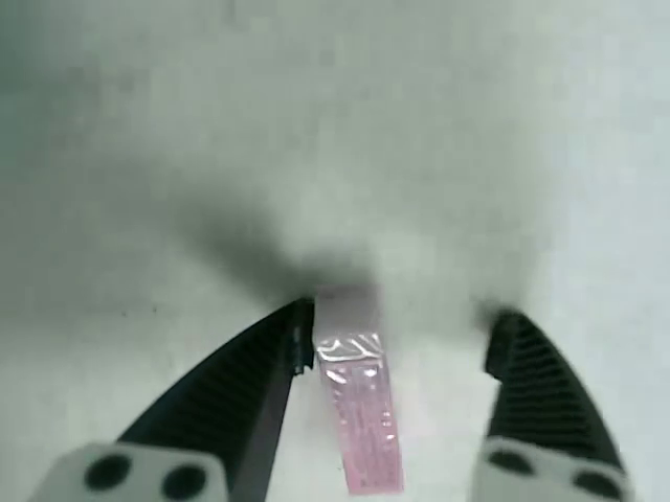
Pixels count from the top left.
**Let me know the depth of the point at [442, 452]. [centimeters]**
The distance from the camera to the point at [442, 452] is 17.7 centimeters.

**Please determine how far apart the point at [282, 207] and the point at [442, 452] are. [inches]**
The real-world distance between the point at [282, 207] and the point at [442, 452] is approximately 4.4 inches.

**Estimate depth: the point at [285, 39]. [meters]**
In camera coordinates, the point at [285, 39] has a depth of 0.113 meters.

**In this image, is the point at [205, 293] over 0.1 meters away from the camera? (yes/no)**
Yes.

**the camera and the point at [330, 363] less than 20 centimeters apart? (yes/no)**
Yes.

